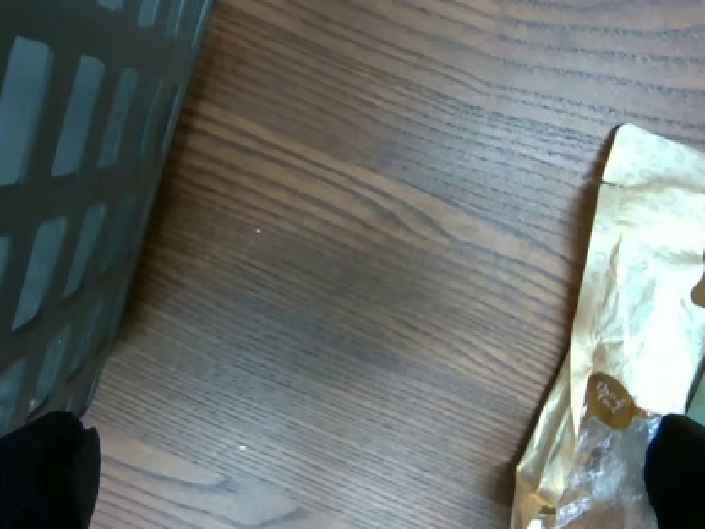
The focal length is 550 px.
Query: Range to the spot at pixel (259, 147) (cm)?
Result: 23.5 centimetres.
Query: Range to the spot at pixel (73, 445) (cm)?
Result: 9.0 centimetres.
Query: Range to the spot at pixel (257, 178) (cm)?
Result: 23.8 centimetres.
Query: Range to the spot at pixel (487, 217) (cm)?
Result: 23.6 centimetres.
